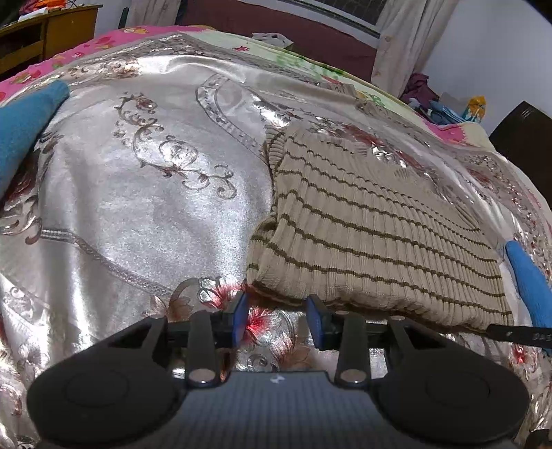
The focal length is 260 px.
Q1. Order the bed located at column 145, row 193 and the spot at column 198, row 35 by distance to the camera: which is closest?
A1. The bed located at column 145, row 193

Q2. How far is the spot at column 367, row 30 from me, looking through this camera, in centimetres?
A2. 150.3cm

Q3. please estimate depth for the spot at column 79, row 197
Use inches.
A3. 6.1in

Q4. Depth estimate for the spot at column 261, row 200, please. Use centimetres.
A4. 24.0cm

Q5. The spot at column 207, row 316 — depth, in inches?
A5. 3.9in

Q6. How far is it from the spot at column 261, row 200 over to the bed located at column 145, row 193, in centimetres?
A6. 10.6cm

